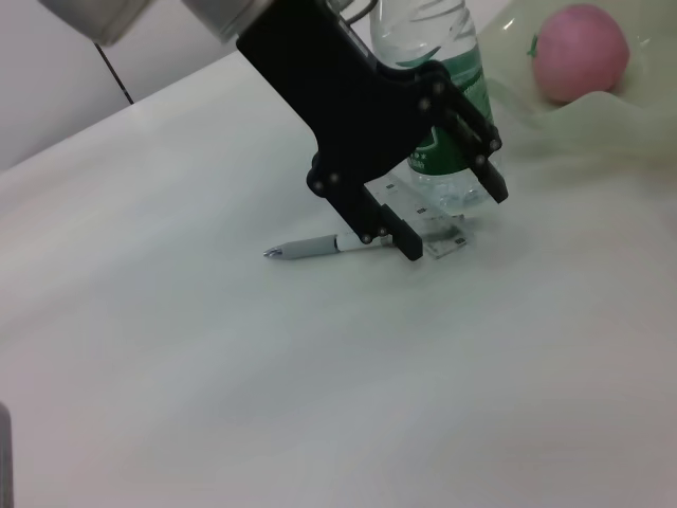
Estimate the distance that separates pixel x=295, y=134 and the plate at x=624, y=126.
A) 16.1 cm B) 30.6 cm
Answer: B
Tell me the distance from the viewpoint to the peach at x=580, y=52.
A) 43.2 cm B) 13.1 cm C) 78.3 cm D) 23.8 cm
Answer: A
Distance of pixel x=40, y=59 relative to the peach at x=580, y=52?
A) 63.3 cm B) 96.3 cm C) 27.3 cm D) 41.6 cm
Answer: A
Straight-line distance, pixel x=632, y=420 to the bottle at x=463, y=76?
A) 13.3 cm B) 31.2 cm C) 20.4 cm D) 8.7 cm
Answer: C
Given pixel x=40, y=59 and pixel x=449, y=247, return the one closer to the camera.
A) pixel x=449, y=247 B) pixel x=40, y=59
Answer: A
